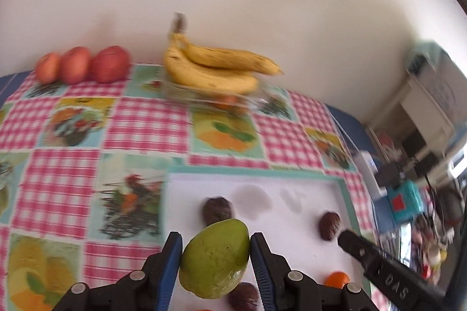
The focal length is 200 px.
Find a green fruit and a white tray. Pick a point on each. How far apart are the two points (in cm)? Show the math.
Green fruit: pixel (215, 258), depth ≈ 10.4 cm
White tray: pixel (319, 179), depth ≈ 29.9 cm
Gap in the image plane ≈ 17.8 cm
Depth gap = 29.9 − 10.4 = 19.5 cm
Distance = √(gap in the image plane² + depth gap²) = √(17.8² + 19.5²) = 26.4 cm
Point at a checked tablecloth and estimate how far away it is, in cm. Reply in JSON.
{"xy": [54, 175], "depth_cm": 21.1}
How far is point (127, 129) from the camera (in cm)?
27.0
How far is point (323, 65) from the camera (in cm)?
39.9
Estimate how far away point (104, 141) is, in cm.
25.1
